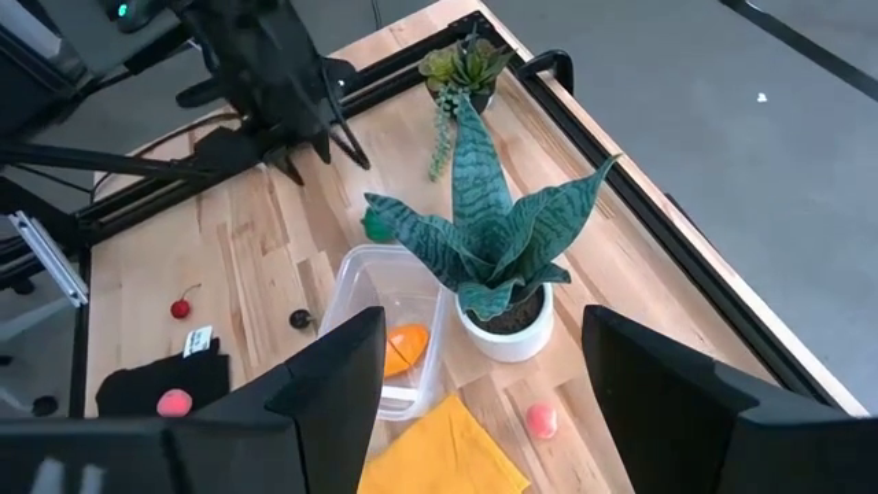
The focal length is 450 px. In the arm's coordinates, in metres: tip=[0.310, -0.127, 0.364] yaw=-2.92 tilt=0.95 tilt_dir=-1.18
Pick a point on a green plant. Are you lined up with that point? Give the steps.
Green plant: pixel (538, 225)
Where the gripper would land if lowered straight down: (549, 476)
Error right in the picture ~ 0.017 m (as if seen from straight overhead; perspective puts the point's pixel left of the landing spot)
Error up in the picture ~ 0.153 m
Picture right, in the arm's axes = (cos(yaw), sin(yaw)) = (cos(-2.92), sin(-2.92)) = (-0.976, -0.220)
Picture up, in the arm's axes = (-sin(yaw), cos(yaw)) = (0.220, -0.976)
Move = error right * picture right + error up * picture up = 0.017 * (-0.976, -0.220) + 0.153 * (0.220, -0.976) = (0.017, -0.153) m
New position = tip + move = (0.310, -0.127) + (0.017, -0.153) = (0.327, -0.280) m
Distance to move = sqrt(0.017**2 + (-0.153)**2) = 0.154 m
Lined up (within 0.02 m)? 0.154 >= 0.02, so no
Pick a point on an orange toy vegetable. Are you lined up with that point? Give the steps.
Orange toy vegetable: pixel (409, 335)
Where the gripper would land if lowered straight down: (549, 476)
Error right in the picture ~ -0.134 m
Error up in the picture ~ 0.140 m
Picture right, in the arm's axes = (cos(yaw), sin(yaw)) = (cos(-2.92), sin(-2.92)) = (-0.976, -0.220)
Picture up, in the arm's axes = (-sin(yaw), cos(yaw)) = (0.220, -0.976)
Move = error right * picture right + error up * picture up = -0.134 * (-0.976, -0.220) + 0.140 * (0.220, -0.976) = (0.162, -0.107) m
New position = tip + move = (0.310, -0.127) + (0.162, -0.107) = (0.472, -0.234) m
Distance to move = sqrt(0.162**2 + (-0.107)**2) = 0.194 m
Lined up (within 0.02 m)? 0.194 >= 0.02, so no
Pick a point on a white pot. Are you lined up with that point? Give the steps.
White pot: pixel (516, 347)
Where the gripper would land if lowered straight down: (549, 476)
Error right in the picture ~ -0.017 m
Error up in the picture ~ 0.109 m
Picture right, in the arm's axes = (cos(yaw), sin(yaw)) = (cos(-2.92), sin(-2.92)) = (-0.976, -0.220)
Picture up, in the arm's axes = (-sin(yaw), cos(yaw)) = (0.220, -0.976)
Move = error right * picture right + error up * picture up = -0.017 * (-0.976, -0.220) + 0.109 * (0.220, -0.976) = (0.041, -0.103) m
New position = tip + move = (0.310, -0.127) + (0.041, -0.103) = (0.351, -0.230) m
Distance to move = sqrt(0.041**2 + (-0.103)**2) = 0.111 m
Lined up (within 0.02 m)? 0.111 >= 0.02, so no
